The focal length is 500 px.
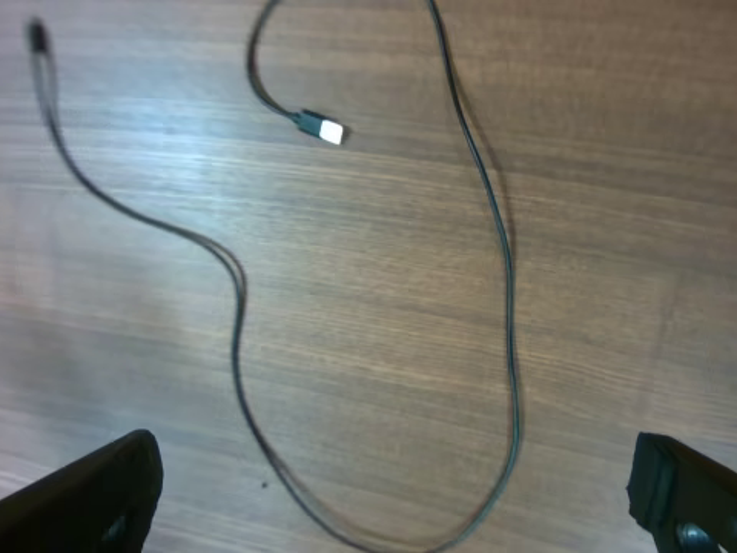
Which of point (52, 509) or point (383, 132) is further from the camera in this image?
point (383, 132)

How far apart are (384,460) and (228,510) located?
0.132 m

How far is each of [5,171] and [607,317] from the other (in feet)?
1.509

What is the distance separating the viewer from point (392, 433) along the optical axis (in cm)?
34.8

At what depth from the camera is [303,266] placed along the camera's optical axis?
13.93 inches

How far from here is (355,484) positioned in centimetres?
35.8

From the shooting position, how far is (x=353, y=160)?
33.9 centimetres

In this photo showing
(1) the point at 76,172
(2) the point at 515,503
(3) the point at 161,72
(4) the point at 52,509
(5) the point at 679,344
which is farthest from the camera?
(1) the point at 76,172

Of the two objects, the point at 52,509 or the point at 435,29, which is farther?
the point at 435,29

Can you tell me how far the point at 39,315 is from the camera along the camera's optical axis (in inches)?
16.17

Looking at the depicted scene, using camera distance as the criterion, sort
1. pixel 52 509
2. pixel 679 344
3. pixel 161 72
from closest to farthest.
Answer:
pixel 52 509 → pixel 679 344 → pixel 161 72

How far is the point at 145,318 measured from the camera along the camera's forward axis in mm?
388

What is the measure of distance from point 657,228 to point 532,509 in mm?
203

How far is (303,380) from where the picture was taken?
0.361m

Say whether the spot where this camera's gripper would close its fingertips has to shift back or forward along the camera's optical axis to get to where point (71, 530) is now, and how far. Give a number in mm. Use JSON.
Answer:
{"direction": "back", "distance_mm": 22}

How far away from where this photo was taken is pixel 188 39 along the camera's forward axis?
0.360 metres

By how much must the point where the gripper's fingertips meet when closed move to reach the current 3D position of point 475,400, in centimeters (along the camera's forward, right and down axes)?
(23.8, 6.6, 4.9)

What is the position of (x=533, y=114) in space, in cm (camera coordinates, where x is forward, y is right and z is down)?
(30.8, 10.5, -10.3)

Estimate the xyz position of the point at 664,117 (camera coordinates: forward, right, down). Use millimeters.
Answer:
(290, 181, -97)

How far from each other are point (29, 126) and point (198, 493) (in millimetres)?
310

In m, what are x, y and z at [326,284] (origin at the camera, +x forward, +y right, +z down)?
(0.351, -0.029, 0.006)

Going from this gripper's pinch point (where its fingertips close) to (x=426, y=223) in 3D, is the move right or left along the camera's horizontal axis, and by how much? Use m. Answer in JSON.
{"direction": "right", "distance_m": 0.032}

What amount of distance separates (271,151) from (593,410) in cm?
27.9

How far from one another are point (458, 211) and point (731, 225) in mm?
167

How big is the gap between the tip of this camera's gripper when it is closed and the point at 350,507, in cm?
29.8

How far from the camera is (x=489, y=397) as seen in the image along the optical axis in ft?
1.083

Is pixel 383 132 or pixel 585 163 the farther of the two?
pixel 383 132
